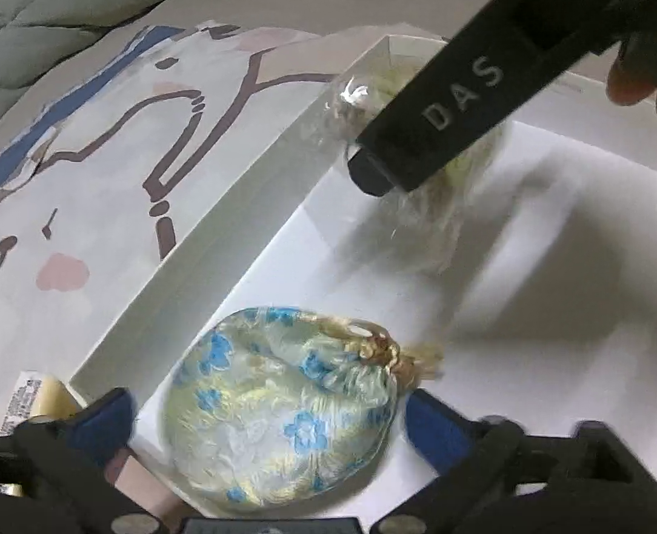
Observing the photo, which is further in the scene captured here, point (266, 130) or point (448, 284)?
point (266, 130)

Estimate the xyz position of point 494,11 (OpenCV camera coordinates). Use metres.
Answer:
(0.034, -0.049, 0.074)

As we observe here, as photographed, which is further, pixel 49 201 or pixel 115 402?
pixel 49 201

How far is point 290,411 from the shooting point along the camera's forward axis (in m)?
0.153

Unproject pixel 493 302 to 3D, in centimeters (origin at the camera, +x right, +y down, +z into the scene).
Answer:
(8.2, 1.6, 21.4)

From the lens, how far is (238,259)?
22.7 centimetres

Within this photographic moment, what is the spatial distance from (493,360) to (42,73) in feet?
2.089

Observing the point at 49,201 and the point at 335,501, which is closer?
the point at 335,501

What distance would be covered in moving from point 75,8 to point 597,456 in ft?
2.398

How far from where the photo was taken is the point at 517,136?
29.7 cm

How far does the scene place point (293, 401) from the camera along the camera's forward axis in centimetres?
15.4

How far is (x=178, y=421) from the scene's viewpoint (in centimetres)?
15.6

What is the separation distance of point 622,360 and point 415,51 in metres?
0.251

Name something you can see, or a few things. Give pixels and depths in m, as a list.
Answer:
- floral drawstring pouch [276,429]: 0.150 m
- white shallow box [222,235]: 0.215 m

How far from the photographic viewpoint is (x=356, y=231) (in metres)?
0.247

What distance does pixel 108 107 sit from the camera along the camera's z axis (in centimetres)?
37.0

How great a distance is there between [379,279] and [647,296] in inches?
6.07

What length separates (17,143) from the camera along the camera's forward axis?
1.253ft
